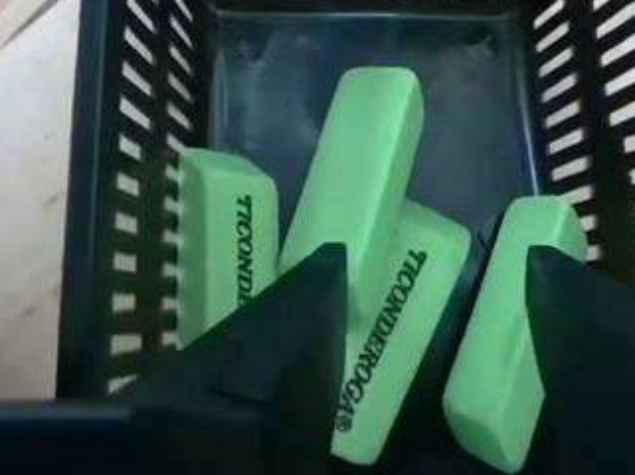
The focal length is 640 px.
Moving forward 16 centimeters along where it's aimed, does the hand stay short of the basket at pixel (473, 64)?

No

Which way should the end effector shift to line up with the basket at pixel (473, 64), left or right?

right

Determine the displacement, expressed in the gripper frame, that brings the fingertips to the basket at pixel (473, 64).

Right 1.5 centimeters; up 2.0 centimeters; forward 7.4 centimeters

